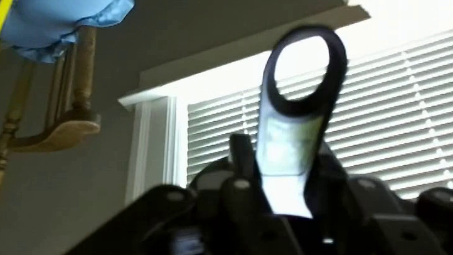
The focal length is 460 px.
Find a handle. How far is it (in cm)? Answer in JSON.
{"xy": [290, 141], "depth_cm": 13.8}
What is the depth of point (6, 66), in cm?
132.1
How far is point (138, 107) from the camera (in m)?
1.042
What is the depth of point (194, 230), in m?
0.118
